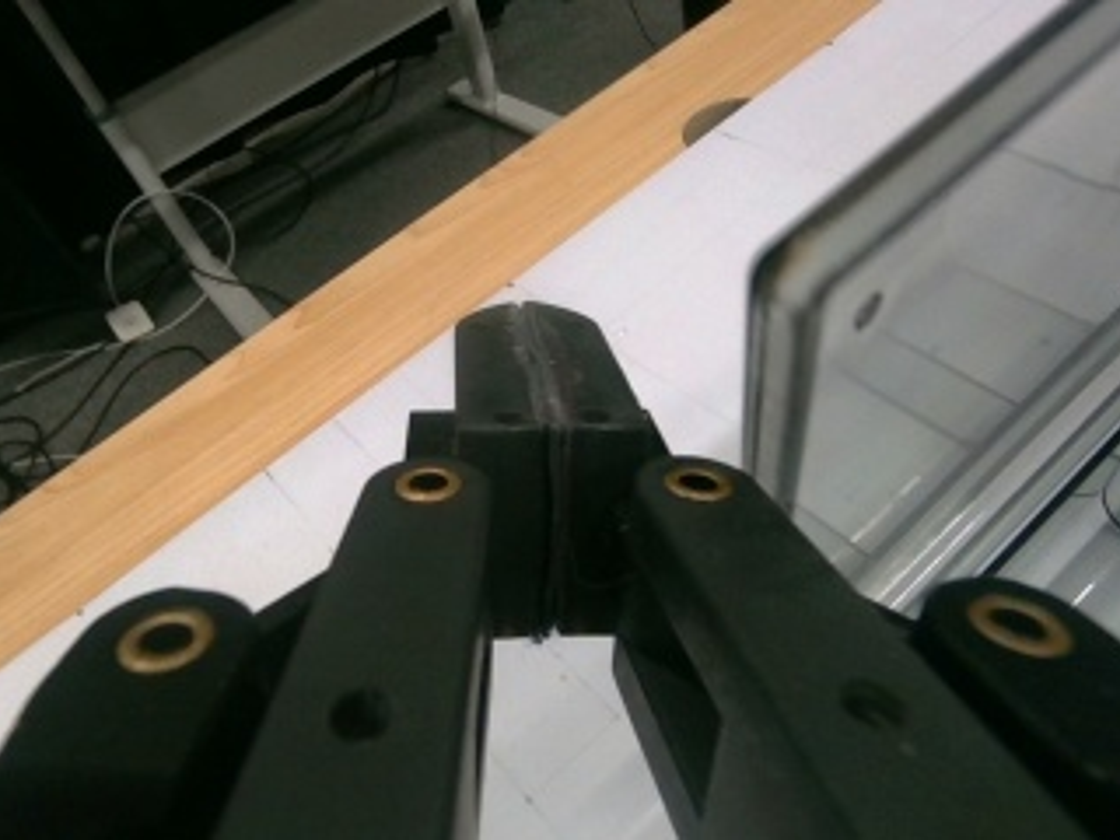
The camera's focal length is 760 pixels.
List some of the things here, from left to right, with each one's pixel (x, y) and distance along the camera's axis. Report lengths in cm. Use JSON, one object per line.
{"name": "white power adapter", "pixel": [131, 320], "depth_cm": 152.4}
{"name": "black cable", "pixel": [145, 225], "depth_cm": 150.9}

